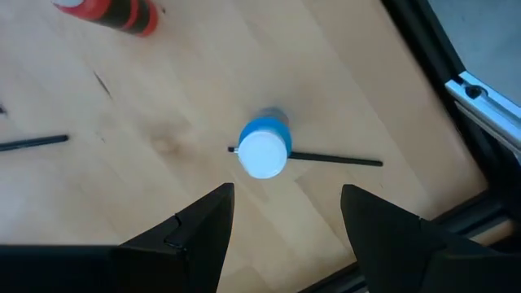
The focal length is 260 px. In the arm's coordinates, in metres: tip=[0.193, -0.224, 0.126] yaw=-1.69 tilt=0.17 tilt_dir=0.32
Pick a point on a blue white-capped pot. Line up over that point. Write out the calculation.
Blue white-capped pot: pixel (264, 150)
Where the gripper would land: (286, 171)
Gap right in the picture ≈ -0.012 m
Gap up in the picture ≈ 0.012 m
Picture right, in the arm's axes = (cos(yaw), sin(yaw)) = (cos(-1.69), sin(-1.69)) = (-0.119, -0.993)
Picture up, in the arm's axes = (-sin(yaw), cos(yaw)) = (0.993, -0.119)
Move = gap right * picture right + gap up * picture up = -0.012 * (-0.119, -0.993) + 0.012 * (0.993, -0.119) = (0.013, 0.010) m
Target = tip + move = (0.193, -0.224) + (0.013, 0.010) = (0.206, -0.214) m
Length of the move = sqrt(0.013^2 + 0.010^2) = 0.016 m
Lined up before the move (within 0.02 m)? 0.016 < 0.02, so yes
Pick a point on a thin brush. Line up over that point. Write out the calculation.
Thin brush: pixel (334, 159)
Where the gripper would land: (286, 171)
Gap right in the picture ≈ 0.044 m
Gap up in the picture ≈ -0.017 m, ignoring height (the point only appears above the landing spot because of the viewpoint)
Picture right, in the arm's axes = (cos(yaw), sin(yaw)) = (cos(-1.69), sin(-1.69)) = (-0.119, -0.993)
Picture up, in the arm's axes = (-sin(yaw), cos(yaw)) = (0.993, -0.119)
Move = gap right * picture right + gap up * picture up = 0.044 * (-0.119, -0.993) + (-0.017) * (0.993, -0.119) = (-0.022, -0.042) m
Target = tip + move = (0.193, -0.224) + (-0.022, -0.042) = (0.171, -0.266) m
Length of the move = sqrt((-0.022)^2 + (-0.042)^2) = 0.047 m
Lined up before the move (within 0.02 m)? 0.047 >= 0.02, so no
